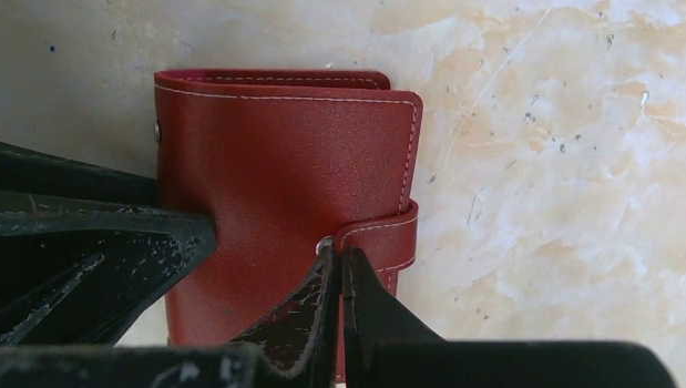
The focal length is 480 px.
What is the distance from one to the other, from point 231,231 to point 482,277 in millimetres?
105

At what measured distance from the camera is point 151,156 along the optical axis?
0.492 ft

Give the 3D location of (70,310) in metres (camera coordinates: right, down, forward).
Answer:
(-0.061, 0.026, 0.109)

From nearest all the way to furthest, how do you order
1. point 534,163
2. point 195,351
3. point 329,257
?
point 195,351 → point 329,257 → point 534,163

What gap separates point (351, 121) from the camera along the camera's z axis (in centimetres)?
14.0

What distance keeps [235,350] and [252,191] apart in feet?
0.36

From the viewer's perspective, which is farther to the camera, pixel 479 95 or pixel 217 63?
pixel 479 95

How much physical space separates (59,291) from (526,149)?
0.512 feet

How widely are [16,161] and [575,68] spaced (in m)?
0.18

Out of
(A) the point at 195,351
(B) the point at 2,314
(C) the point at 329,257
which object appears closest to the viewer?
(A) the point at 195,351

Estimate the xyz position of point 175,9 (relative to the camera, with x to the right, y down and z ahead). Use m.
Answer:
(-0.048, -0.053, 0.138)

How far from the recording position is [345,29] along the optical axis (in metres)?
0.15

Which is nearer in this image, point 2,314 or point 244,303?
point 2,314

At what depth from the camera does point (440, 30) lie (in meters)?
0.16

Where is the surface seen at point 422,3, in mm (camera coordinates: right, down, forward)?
(26, -62, 154)

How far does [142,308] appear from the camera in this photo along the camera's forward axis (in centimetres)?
12.5

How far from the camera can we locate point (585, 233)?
0.20 meters

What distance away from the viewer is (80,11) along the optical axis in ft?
0.44

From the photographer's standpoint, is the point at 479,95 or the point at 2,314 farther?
the point at 479,95

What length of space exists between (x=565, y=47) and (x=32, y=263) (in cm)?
17.5

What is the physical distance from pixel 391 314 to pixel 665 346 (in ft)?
0.71

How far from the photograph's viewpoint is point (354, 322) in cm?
8.8

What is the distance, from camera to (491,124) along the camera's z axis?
6.81 inches
